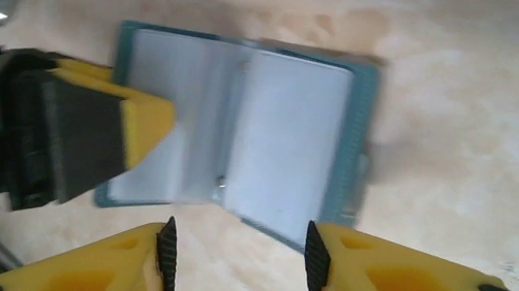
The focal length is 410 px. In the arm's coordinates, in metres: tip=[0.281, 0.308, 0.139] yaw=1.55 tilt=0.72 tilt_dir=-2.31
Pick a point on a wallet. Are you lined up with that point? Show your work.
Wallet: at (268, 127)
Where the gripper would land if it went straight down: (383, 159)
Error right in the image ≈ -0.058 m
Error up in the image ≈ 0.014 m
Image right, in the arm's axes = (cos(yaw), sin(yaw)) = (cos(1.55), sin(1.55)) = (0.021, 1.000)
Image up, in the arm's axes = (-sin(yaw), cos(yaw)) = (-1.000, 0.021)
Move = error right · image right + error up · image up = -0.058 · (0.021, 1.000) + 0.014 · (-1.000, 0.021) = (-0.015, -0.058) m
Target = tip + move = (0.281, 0.308) + (-0.015, -0.058) = (0.266, 0.250) m
Length of the move = √((-0.015)² + (-0.058)²) = 0.060 m
Lined up (within 0.02 m)? 0.060 ≥ 0.02, so no
